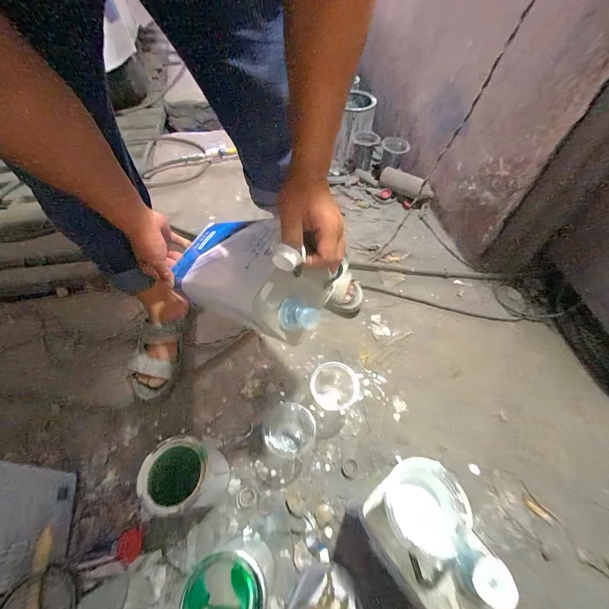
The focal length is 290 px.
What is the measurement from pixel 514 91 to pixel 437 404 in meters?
0.710

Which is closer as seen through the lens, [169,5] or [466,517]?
[466,517]

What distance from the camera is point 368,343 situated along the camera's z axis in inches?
28.49

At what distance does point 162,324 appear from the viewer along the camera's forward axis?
2.125ft

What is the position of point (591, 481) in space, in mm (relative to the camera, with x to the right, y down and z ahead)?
(559, 346, 565)

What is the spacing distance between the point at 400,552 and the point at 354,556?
153 millimetres

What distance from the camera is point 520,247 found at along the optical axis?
75.8 cm

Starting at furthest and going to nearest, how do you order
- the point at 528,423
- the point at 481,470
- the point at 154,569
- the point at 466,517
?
1. the point at 528,423
2. the point at 481,470
3. the point at 154,569
4. the point at 466,517

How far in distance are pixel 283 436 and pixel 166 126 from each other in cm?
179.9

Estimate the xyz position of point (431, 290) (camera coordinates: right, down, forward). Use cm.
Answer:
(35.8, -3.9, 82.3)

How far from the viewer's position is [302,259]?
341 mm

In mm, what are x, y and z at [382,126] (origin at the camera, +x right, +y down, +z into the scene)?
(291, -660, 1084)

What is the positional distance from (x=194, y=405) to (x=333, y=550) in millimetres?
375

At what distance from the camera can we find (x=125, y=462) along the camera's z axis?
1.887 feet

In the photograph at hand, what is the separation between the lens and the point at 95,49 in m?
0.393

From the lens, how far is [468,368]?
2.368 ft

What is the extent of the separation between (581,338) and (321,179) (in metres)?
0.875

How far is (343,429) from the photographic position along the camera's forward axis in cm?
60.7

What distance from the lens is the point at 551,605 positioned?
468mm

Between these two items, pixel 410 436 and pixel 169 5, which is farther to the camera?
pixel 410 436

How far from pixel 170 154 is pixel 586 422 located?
64.65 inches

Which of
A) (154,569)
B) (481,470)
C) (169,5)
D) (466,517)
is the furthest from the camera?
(481,470)

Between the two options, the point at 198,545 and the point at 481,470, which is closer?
the point at 198,545
